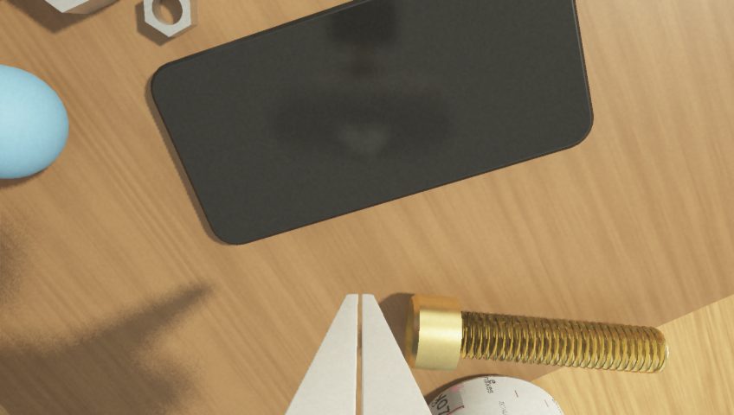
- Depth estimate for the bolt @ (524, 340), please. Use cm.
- About 20.7 cm from the camera.
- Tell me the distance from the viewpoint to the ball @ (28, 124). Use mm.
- 167 mm, roughly.
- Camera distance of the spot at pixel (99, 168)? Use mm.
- It's roughly 205 mm from the lens.
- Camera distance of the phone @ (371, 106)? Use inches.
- 7.4 in from the camera.
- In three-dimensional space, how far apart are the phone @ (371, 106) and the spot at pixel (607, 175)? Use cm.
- They're about 10.2 cm apart.
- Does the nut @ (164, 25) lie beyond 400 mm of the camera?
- No.
